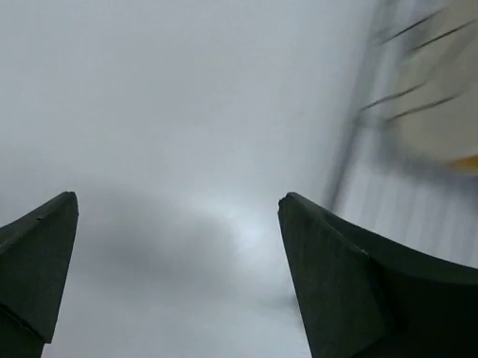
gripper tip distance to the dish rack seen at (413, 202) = 34.0 cm.
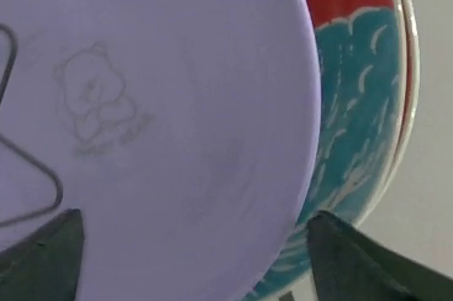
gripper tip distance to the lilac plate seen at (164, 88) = 5.7 cm.
